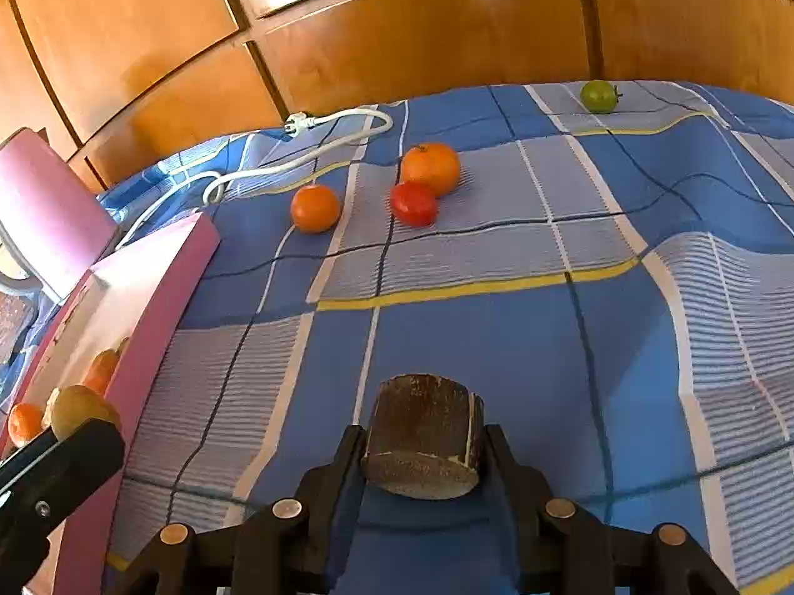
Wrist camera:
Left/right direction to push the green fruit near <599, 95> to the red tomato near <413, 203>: left.
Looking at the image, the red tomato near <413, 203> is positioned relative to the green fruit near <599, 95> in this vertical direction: down.
